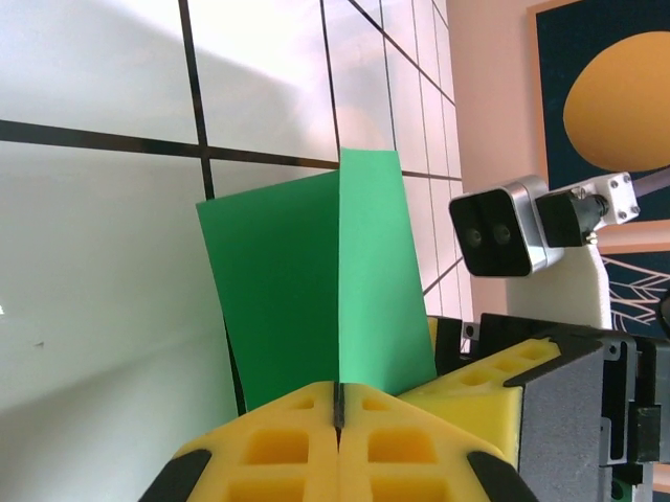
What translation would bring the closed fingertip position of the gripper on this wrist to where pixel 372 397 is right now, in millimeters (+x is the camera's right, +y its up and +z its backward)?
(6, 6, 12)

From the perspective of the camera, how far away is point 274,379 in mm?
131

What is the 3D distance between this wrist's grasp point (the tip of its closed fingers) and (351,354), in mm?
20

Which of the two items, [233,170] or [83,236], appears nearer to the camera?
[83,236]

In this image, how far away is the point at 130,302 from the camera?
0.334ft

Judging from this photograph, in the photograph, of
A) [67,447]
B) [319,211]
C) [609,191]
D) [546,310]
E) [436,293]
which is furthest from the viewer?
[436,293]

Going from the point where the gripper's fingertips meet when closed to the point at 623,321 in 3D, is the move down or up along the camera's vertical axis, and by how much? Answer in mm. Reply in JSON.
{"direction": "down", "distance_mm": 61}

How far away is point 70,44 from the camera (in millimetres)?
92

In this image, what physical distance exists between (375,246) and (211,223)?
0.163 ft

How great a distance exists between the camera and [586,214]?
0.168 meters

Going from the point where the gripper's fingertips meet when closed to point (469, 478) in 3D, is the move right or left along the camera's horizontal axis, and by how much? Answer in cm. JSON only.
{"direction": "right", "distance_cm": 1.7}

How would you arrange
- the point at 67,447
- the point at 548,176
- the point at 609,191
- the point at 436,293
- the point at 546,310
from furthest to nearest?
the point at 548,176, the point at 436,293, the point at 546,310, the point at 609,191, the point at 67,447

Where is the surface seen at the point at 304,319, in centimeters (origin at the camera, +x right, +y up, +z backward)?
(-0.9, -2.1, -13.1)

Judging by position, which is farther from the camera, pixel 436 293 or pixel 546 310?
pixel 436 293

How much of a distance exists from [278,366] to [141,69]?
0.307ft

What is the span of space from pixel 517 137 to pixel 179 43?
0.575 m

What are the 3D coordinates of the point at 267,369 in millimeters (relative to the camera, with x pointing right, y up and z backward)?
(-21, -37, -132)

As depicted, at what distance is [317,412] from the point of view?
0.076m

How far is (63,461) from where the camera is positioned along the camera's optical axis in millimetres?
85

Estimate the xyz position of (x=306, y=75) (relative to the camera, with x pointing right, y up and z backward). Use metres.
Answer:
(-0.012, 0.081, -0.189)

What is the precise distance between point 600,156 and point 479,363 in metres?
0.553

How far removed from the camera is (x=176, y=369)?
0.371ft

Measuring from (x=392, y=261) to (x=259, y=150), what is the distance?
0.216 ft

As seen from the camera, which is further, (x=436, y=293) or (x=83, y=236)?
(x=436, y=293)

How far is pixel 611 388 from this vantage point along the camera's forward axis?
0.145 m

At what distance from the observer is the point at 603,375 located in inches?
5.76
